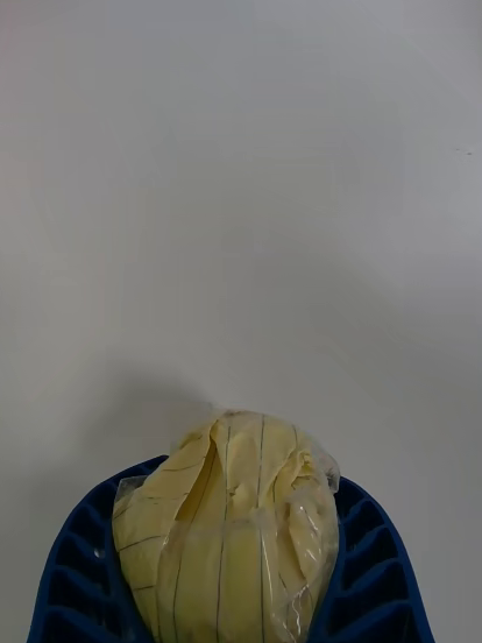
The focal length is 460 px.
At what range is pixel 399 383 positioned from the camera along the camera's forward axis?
18.8 centimetres

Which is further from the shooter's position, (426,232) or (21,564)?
(426,232)

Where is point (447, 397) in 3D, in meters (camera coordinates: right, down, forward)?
(0.088, 0.032, 0.194)

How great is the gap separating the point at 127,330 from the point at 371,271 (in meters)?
0.11

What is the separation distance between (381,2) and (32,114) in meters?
0.19

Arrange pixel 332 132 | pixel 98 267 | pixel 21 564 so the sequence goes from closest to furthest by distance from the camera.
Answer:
pixel 21 564 < pixel 98 267 < pixel 332 132

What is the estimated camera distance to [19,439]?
137 millimetres

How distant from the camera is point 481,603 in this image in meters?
0.17

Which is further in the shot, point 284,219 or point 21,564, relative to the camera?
point 284,219

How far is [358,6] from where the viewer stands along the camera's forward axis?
237 millimetres

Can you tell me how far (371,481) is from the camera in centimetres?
17.2

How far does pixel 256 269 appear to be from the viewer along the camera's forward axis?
0.18 m

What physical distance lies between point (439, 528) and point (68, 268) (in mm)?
170

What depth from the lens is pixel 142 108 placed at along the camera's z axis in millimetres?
180

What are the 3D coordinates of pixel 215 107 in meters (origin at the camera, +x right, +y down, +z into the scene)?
(-0.010, -0.089, 0.192)

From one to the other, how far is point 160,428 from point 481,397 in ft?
0.46

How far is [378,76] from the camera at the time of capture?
0.23 metres

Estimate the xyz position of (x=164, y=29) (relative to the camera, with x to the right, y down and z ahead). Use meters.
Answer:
(-0.032, -0.123, 0.193)

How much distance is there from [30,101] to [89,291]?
0.07 meters

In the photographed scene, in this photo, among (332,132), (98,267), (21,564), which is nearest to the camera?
(21,564)

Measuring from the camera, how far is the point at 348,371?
181 millimetres

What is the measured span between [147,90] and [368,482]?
17.6 cm

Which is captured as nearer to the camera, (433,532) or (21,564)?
(21,564)
